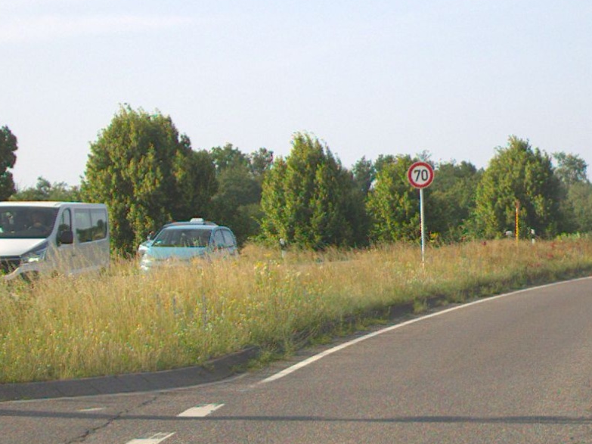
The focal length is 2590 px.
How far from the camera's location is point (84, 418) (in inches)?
808

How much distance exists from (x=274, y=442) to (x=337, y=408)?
333cm

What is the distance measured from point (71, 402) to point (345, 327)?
12501 millimetres

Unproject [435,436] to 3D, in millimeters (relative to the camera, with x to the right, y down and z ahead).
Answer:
(1030, 1568, 19029)

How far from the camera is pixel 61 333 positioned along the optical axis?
23.9 meters

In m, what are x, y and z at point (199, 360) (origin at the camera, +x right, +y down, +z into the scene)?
(-0.96, 1.36, 25.58)

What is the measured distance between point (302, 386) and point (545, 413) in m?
3.92

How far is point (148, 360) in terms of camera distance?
2457 cm

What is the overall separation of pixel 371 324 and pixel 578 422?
16.8 meters

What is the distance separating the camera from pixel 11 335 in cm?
2498

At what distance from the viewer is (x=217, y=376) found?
25.3 m

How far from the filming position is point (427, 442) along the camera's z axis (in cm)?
1860

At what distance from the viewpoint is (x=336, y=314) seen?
117 ft

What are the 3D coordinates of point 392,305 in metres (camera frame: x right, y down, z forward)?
(1.55, 1.33, 41.68)

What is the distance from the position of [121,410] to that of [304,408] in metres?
1.54

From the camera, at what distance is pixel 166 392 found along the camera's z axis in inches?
928

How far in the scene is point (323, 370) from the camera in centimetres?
2744
